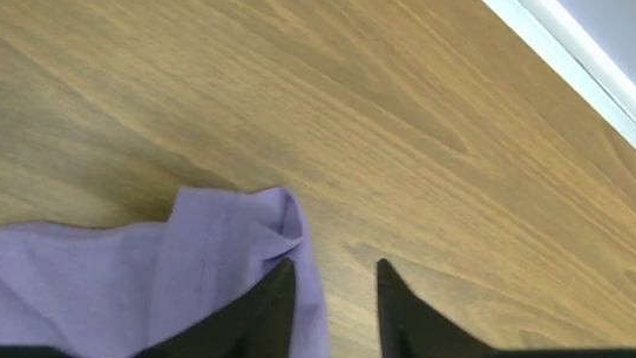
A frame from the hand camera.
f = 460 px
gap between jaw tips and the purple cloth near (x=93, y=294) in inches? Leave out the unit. 3.6
